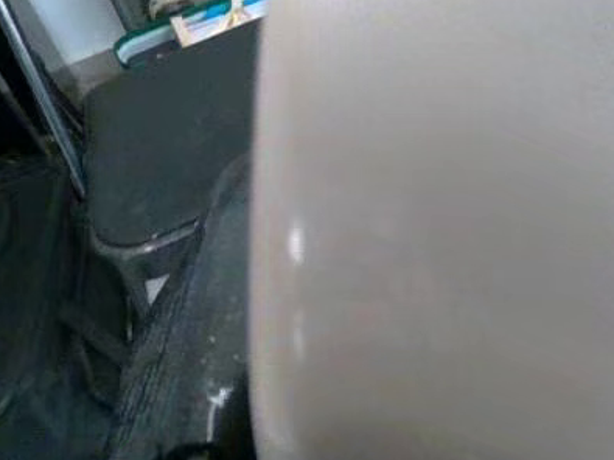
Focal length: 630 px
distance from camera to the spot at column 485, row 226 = 59 mm
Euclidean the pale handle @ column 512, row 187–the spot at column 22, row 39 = 768 mm
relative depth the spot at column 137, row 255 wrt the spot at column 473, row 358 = 502 mm
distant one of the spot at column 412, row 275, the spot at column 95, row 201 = the spot at column 95, row 201
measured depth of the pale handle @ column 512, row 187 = 58 mm
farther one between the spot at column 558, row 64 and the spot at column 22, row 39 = the spot at column 22, row 39
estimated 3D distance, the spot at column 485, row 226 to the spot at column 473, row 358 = 13 mm
